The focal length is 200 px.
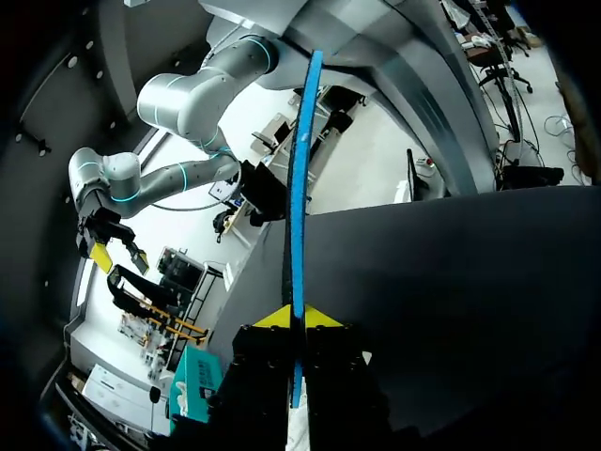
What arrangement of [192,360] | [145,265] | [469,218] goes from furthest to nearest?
[192,360], [145,265], [469,218]

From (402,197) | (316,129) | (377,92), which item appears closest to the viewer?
(377,92)

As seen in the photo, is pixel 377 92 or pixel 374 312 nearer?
pixel 374 312

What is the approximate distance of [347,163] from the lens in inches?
97.10

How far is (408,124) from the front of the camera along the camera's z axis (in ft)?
1.617

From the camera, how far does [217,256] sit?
9.535 feet

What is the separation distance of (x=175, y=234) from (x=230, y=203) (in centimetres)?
101.9

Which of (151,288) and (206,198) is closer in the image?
(151,288)

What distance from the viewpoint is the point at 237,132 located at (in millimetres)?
3054

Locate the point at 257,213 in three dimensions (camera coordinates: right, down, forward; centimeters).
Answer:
(-55.4, -22.3, 263.4)

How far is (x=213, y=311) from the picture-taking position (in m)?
2.872

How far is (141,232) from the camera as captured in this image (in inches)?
92.46

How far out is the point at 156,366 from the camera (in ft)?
6.530

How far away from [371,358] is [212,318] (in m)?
3.298

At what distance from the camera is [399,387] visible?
0.168m

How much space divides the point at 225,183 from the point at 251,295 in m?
2.622

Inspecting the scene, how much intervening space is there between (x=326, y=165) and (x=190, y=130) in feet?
9.655

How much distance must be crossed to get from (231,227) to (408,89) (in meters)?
2.518

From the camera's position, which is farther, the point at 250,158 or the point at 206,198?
the point at 250,158

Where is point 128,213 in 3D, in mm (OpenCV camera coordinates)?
(-457, -44, 384)

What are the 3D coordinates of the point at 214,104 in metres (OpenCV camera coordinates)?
(-0.150, -0.223, 0.278)

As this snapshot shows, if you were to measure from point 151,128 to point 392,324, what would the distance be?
3.402 metres

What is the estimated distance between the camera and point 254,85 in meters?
3.180
